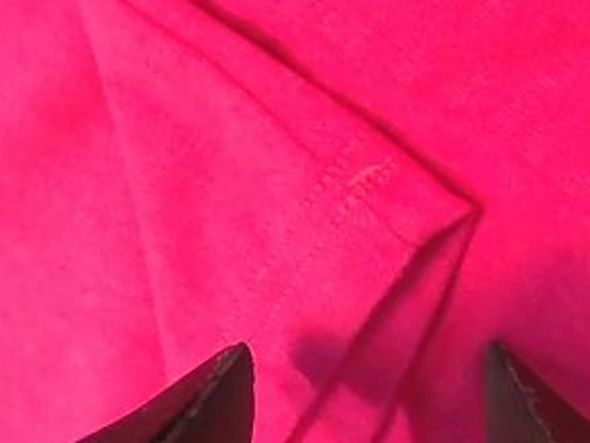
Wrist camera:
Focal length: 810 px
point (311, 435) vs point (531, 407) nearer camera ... point (531, 407)
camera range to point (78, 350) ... 20.7 cm
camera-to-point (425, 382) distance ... 15.5 cm
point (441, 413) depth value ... 15.7 cm
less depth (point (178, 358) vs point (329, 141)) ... point (329, 141)
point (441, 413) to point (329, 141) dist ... 5.8 cm
